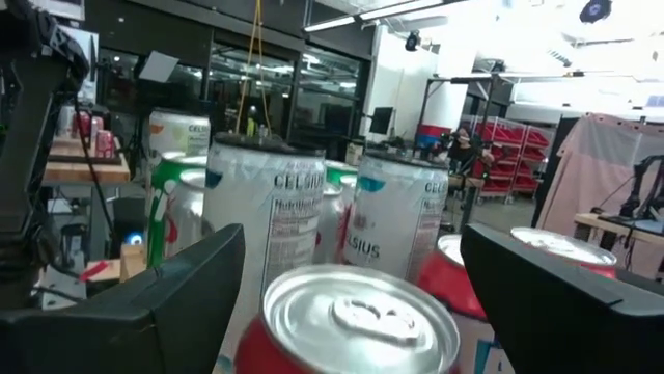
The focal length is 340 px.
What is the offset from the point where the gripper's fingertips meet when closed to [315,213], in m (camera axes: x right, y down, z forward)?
(-0.017, -0.005, 0.051)

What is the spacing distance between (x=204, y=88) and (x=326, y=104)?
63.13 inches

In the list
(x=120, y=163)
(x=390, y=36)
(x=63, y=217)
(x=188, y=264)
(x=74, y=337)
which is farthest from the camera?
(x=390, y=36)

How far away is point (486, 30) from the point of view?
4.465 m

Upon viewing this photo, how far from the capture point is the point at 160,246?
26.5 centimetres

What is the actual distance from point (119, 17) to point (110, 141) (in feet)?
10.323

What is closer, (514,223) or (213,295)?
(213,295)

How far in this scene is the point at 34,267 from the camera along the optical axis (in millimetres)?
453

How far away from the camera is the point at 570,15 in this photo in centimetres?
411.6

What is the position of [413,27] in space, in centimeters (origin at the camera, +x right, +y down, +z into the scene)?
(113.7, -211.9, 454.7)

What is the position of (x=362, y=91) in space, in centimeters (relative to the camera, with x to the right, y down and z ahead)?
(47.0, -131.1, 480.8)

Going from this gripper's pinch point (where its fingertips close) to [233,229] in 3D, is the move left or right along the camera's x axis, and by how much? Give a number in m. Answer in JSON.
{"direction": "left", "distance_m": 0.039}

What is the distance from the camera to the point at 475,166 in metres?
3.530

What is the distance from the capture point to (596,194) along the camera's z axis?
12.042 ft

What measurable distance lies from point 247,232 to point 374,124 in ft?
15.140

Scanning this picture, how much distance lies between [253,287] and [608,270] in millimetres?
182

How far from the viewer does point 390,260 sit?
19.8 cm

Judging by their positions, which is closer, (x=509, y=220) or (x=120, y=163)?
(x=120, y=163)

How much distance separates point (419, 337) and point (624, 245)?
3.226 metres

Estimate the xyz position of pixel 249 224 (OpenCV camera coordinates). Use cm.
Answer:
(-3.4, 1.7, 14.2)

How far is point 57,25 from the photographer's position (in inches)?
17.91

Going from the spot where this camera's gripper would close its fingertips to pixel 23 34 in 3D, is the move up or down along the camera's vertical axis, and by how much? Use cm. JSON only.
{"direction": "up", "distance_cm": 20.4}

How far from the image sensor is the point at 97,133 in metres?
1.524

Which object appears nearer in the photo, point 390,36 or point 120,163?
point 120,163

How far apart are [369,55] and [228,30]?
189.9cm

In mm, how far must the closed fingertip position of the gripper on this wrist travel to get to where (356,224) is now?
100

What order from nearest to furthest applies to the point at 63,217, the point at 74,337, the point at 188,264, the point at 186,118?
the point at 74,337 < the point at 188,264 < the point at 186,118 < the point at 63,217
